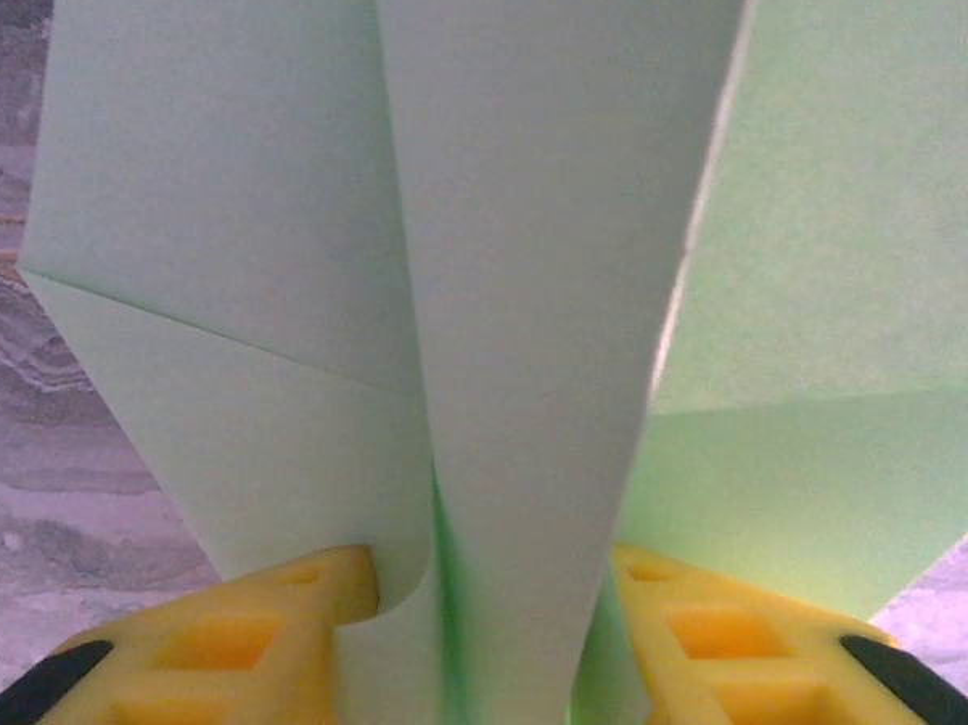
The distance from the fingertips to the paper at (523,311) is 47mm.
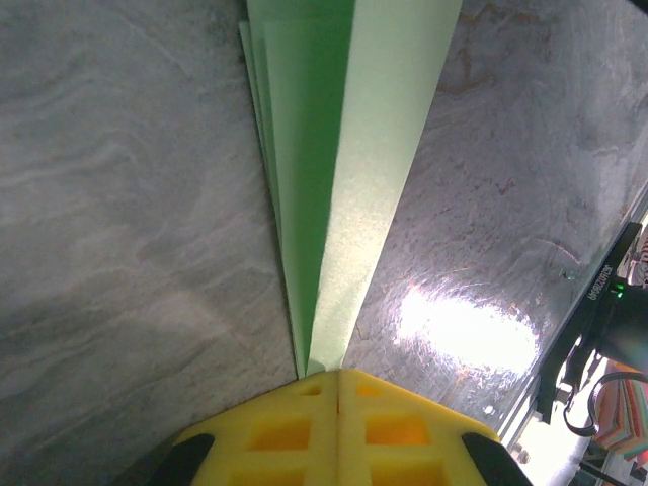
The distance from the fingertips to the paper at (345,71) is 70mm.
